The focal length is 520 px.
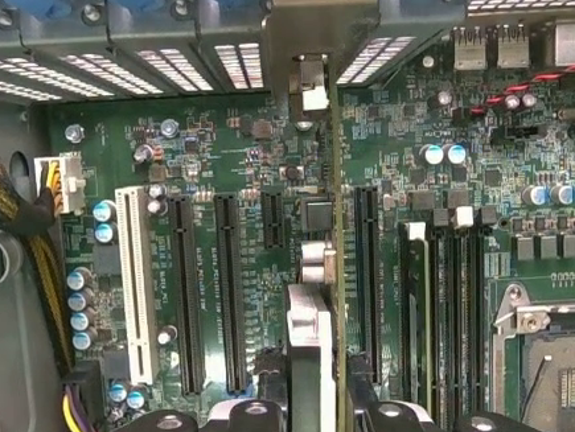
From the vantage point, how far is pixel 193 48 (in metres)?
0.133

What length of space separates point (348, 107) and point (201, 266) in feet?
0.315

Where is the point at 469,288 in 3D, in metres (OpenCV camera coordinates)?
(0.082, 0.033, 0.235)

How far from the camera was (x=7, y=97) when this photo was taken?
186 millimetres

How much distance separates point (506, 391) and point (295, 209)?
0.427ft

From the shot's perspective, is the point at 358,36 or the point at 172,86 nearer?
the point at 358,36

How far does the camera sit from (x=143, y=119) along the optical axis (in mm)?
226

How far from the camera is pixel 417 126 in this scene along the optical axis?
0.230m

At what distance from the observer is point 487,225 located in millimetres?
218

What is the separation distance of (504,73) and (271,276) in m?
0.135

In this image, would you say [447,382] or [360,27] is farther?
[447,382]

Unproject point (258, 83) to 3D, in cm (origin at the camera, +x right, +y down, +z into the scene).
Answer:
(-1.1, -5.1, 20.0)

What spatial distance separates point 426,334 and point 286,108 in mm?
119

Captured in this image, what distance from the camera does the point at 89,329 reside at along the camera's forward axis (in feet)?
0.761

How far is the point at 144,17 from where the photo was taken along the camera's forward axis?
4.62 inches

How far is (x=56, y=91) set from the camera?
0.190 metres

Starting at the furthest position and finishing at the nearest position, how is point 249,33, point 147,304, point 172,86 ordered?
point 147,304
point 172,86
point 249,33

